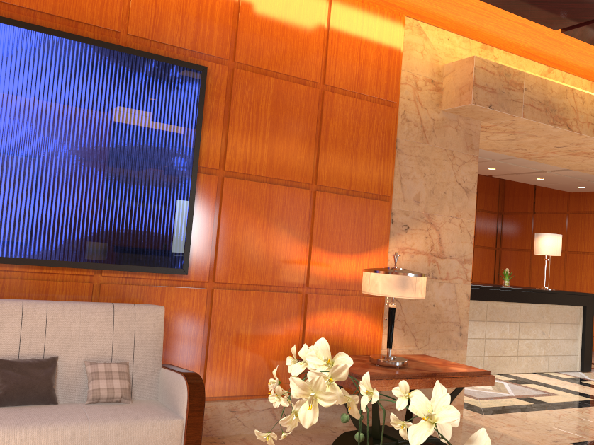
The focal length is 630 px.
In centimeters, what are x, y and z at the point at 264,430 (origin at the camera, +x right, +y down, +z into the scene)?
(-24, 154, 470)

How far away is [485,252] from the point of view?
14.1 metres

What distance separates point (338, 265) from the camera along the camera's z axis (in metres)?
5.00

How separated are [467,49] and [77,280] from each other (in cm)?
406

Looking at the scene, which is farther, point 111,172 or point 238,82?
point 238,82

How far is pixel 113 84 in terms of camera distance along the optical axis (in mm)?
3977

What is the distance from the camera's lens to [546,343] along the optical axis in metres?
8.97

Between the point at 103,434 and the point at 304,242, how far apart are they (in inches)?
83.5

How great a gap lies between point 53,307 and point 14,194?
2.33 ft

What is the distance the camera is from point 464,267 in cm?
583

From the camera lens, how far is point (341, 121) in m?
5.02

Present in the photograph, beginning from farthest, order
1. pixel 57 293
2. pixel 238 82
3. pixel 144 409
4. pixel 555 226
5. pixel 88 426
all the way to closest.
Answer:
pixel 555 226
pixel 238 82
pixel 57 293
pixel 144 409
pixel 88 426

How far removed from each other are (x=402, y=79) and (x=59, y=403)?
3718mm

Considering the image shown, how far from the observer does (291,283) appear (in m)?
4.77

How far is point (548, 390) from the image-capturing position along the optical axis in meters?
7.55

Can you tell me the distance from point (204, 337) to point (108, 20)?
2231 mm

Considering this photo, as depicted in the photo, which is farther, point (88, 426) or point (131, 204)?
point (131, 204)

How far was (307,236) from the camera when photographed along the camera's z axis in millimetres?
4846

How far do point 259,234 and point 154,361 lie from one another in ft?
4.06

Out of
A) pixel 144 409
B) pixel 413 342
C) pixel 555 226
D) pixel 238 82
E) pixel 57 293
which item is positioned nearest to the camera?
pixel 144 409

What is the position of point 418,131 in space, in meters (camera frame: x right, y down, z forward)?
(1.06, -0.80, 5.53)

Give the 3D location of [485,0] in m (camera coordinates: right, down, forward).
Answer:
(1.37, -1.61, 4.56)
